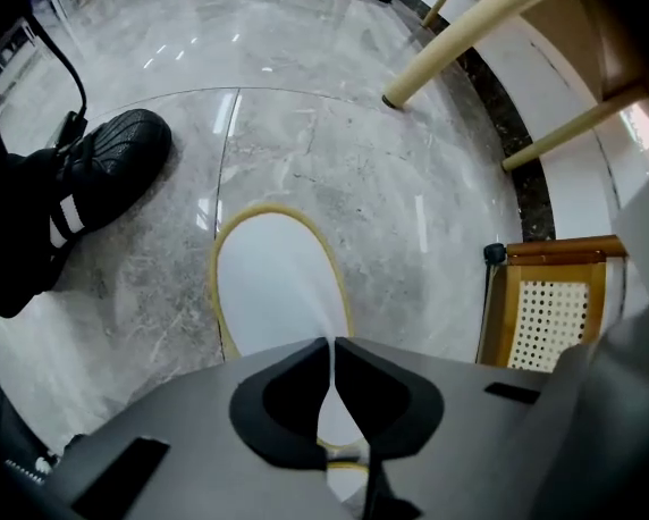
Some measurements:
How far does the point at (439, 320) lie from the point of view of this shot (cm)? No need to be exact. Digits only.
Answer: 19
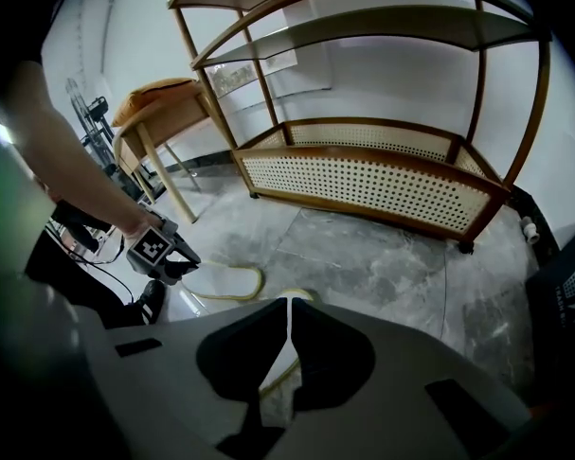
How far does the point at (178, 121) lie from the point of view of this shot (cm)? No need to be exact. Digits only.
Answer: 40
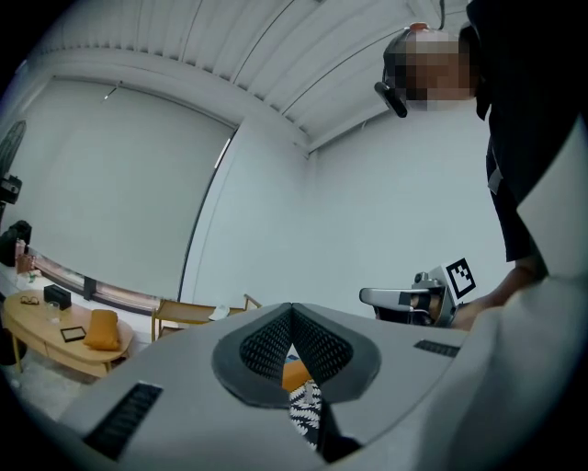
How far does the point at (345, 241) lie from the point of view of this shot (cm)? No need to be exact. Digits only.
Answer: 114
